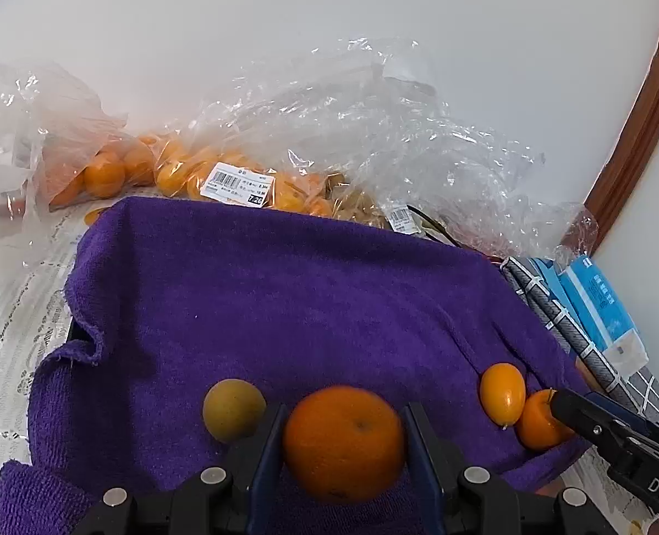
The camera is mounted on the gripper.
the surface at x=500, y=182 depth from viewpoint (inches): 16
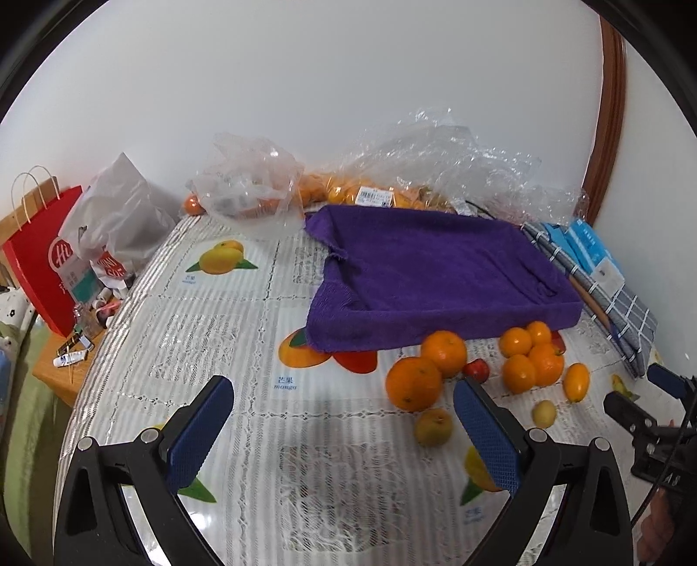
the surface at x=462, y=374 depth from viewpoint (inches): 8
